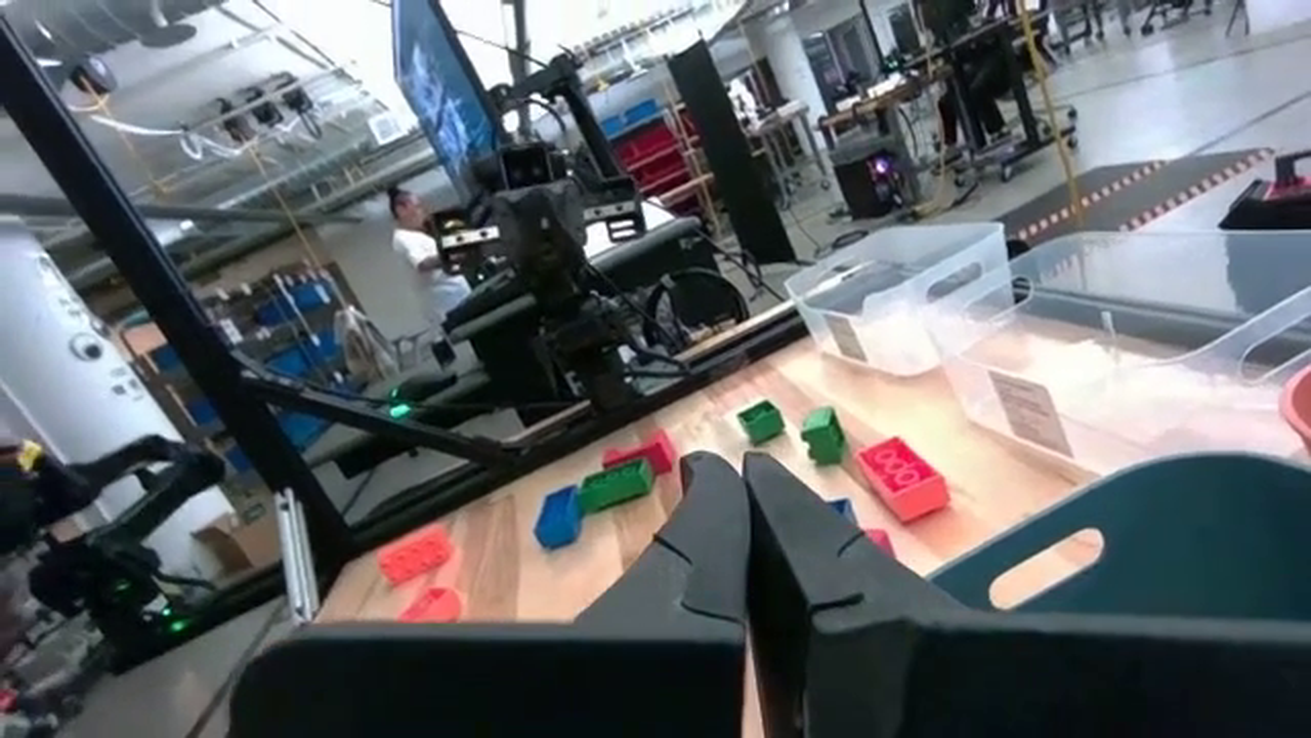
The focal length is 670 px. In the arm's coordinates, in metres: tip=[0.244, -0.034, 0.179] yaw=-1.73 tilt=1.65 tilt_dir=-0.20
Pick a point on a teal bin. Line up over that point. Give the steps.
Teal bin: at (1199, 519)
Going straight down, the gripper lands: below the image
Offset right in the image ≈ 0.134 m
Offset up in the image ≈ 0.111 m
Image right, in the arm's axes = (cos(yaw), sin(yaw)) = (cos(-1.73), sin(-1.73)) = (-0.159, -0.987)
Image up, in the arm's axes = (-sin(yaw), cos(yaw)) = (0.987, -0.159)
Move = offset right × image right + offset up × image up = 0.134 × (-0.159, -0.987) + 0.111 × (0.987, -0.159) = (0.088, -0.150) m
Target = tip + move = (0.244, -0.034) + (0.088, -0.150) = (0.332, -0.184) m
Distance to move = √(0.088² + (-0.150)²) = 0.174 m
Lined up before the move (within 0.02 m)? 0.174 ≥ 0.02, so no
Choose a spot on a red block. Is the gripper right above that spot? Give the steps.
Red block: at (908, 482)
Going straight down, the gripper lands: below the image
Offset right in the image ≈ 0.071 m
Offset up in the image ≈ 0.263 m
Image right, in the arm's axes = (cos(yaw), sin(yaw)) = (cos(-1.73), sin(-1.73)) = (-0.159, -0.987)
Image up, in the arm's axes = (-sin(yaw), cos(yaw)) = (0.987, -0.159)
Move = offset right × image right + offset up × image up = 0.071 × (-0.159, -0.987) + 0.263 × (0.987, -0.159) = (0.248, -0.112) m
Target = tip + move = (0.244, -0.034) + (0.248, -0.112) = (0.492, -0.146) m
Distance to move = √(0.248² + (-0.112)²) = 0.272 m
Lined up (within 0.02 m)? 0.272 ≥ 0.02, so no
